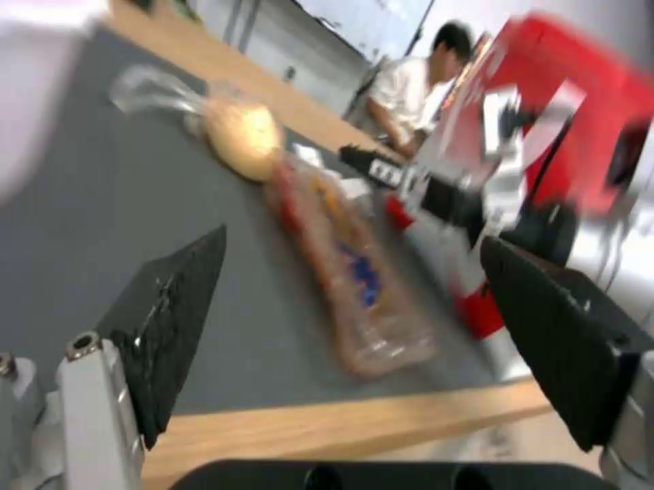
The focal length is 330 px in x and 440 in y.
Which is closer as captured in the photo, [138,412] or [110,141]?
[138,412]

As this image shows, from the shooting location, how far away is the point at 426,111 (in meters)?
2.179

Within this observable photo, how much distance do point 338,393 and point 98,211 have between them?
0.188 m

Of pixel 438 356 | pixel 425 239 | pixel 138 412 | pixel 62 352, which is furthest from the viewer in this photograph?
pixel 425 239

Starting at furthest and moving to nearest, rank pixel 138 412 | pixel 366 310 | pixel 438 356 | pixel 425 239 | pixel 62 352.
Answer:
1. pixel 425 239
2. pixel 438 356
3. pixel 366 310
4. pixel 62 352
5. pixel 138 412

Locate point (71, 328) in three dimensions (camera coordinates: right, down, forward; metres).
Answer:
(-0.128, 0.031, 0.163)

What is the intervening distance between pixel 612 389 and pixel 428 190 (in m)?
0.212

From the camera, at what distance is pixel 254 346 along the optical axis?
0.222 m

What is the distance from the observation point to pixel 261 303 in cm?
25.3

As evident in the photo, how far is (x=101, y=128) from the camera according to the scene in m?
0.274

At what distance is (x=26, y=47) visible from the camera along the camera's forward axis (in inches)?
5.36

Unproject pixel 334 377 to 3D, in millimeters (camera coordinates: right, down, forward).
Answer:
(5, 74, 246)

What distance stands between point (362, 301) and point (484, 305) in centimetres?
24.8

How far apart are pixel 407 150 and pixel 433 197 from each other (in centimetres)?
180.3

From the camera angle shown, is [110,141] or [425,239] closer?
[110,141]

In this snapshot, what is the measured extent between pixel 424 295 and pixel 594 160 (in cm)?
20.7

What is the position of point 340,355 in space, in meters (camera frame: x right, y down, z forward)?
(0.011, 0.066, 0.264)

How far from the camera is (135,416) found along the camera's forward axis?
0.077 metres

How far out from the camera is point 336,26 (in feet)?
9.301

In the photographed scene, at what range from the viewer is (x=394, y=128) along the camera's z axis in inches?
80.59

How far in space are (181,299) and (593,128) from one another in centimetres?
40.7

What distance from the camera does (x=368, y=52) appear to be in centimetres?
310.7

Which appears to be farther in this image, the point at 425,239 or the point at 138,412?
the point at 425,239
